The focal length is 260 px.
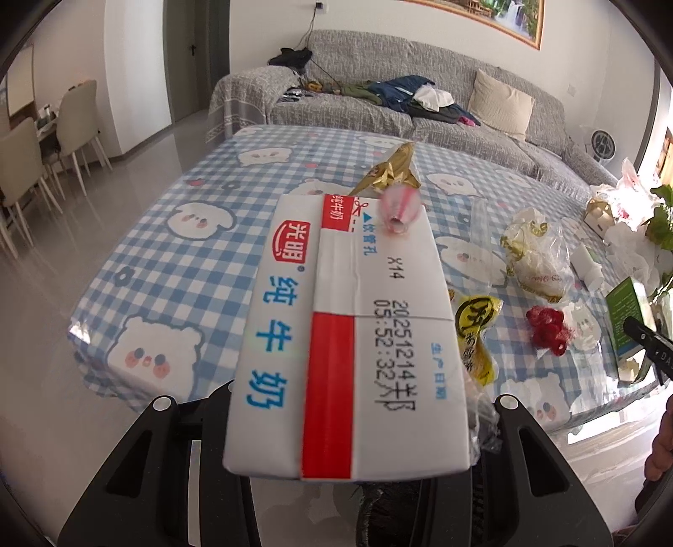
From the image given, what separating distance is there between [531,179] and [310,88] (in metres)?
1.212

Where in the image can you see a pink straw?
[397,208]

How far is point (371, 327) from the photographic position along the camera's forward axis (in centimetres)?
6.4

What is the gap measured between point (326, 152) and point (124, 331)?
0.424 m

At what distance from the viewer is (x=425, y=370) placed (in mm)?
57

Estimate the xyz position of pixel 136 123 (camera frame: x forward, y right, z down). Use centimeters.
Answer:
(160.2, -190.4, -146.8)

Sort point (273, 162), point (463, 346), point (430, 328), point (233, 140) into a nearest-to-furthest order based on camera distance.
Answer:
1. point (430, 328)
2. point (463, 346)
3. point (273, 162)
4. point (233, 140)

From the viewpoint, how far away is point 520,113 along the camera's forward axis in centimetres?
105.5

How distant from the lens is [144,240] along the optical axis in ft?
0.846

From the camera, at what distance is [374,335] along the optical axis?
6.3 cm

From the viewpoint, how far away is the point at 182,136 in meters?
2.021

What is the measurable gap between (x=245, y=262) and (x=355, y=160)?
28.9cm

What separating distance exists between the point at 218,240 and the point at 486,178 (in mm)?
512

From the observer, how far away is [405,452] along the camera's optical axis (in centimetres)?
4.5

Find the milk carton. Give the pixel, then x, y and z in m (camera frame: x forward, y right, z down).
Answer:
(348, 337), at (0.063, 0.004, 0.015)

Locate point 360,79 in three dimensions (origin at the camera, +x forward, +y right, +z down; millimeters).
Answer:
(1206, 154, -1163)

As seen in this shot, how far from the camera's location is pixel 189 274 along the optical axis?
0.230m

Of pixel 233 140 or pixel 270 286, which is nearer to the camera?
pixel 270 286

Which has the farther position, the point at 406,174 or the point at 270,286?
the point at 406,174
